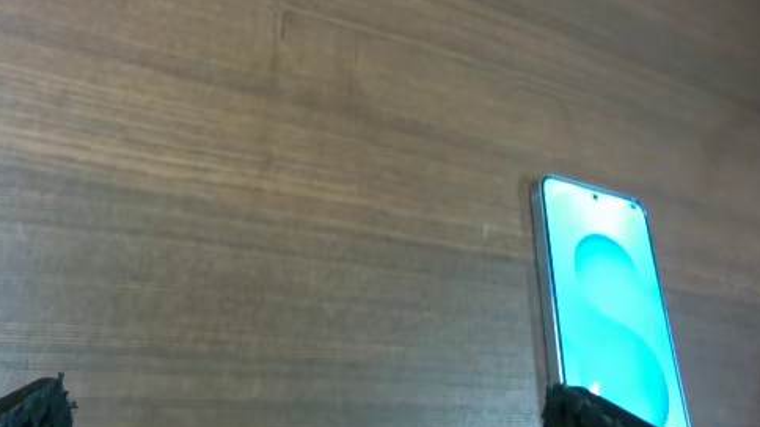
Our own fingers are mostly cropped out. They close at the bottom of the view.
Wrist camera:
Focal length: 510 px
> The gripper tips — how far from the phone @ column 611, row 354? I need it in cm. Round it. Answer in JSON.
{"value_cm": 18}
